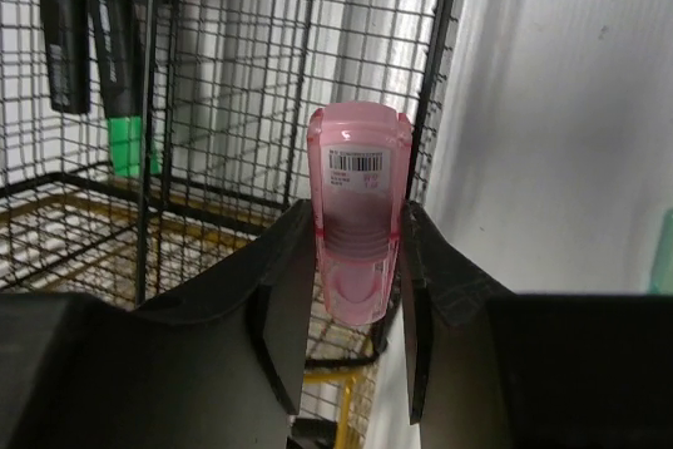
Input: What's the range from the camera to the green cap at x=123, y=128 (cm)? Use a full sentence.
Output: In camera coordinates, the green cap at x=123, y=128 has a depth of 26.5 cm.
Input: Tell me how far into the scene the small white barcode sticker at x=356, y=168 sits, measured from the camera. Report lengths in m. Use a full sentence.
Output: The range from the camera to the small white barcode sticker at x=356, y=168 is 0.128 m.
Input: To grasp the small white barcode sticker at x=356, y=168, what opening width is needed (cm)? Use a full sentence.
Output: A grasp on the small white barcode sticker at x=356, y=168 requires a jaw opening of about 1.7 cm.
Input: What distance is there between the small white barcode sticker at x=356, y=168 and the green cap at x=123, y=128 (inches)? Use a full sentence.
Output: The 3D distance between the small white barcode sticker at x=356, y=168 and the green cap at x=123, y=128 comes to 7.5 in.
